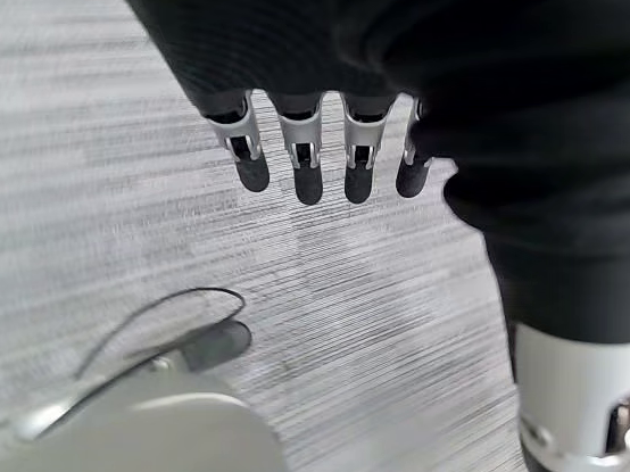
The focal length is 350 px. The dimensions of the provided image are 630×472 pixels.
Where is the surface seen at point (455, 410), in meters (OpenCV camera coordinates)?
(0.284, 0.352, 0.701)

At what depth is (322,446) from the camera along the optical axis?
2.025 ft

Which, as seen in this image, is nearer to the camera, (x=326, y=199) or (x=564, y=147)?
(x=564, y=147)

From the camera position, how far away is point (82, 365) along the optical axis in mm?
522

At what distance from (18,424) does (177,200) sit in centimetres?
37.1

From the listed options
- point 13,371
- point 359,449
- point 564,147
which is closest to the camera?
point 564,147

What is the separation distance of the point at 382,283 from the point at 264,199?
269mm

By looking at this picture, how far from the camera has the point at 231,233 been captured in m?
0.59

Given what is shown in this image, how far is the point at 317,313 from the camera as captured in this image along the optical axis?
24.71 inches

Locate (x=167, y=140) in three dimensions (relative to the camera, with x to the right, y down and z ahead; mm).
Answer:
(-232, -151, 579)

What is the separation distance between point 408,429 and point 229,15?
29.82 inches

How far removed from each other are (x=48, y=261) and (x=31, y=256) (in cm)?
2.2

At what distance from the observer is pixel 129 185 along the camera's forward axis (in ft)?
1.84

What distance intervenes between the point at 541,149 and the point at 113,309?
0.60 m

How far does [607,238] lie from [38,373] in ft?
2.14

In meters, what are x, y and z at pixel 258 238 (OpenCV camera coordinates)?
(-0.094, 0.004, 0.605)

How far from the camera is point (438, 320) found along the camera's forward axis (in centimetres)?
69.9

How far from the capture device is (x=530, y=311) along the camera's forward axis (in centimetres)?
6.3

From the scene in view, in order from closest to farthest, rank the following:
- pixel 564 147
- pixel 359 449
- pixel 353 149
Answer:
pixel 564 147, pixel 353 149, pixel 359 449

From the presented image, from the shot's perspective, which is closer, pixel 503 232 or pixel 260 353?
pixel 503 232

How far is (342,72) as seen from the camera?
77 mm

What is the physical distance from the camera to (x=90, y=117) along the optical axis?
554mm

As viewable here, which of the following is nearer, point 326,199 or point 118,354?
point 118,354
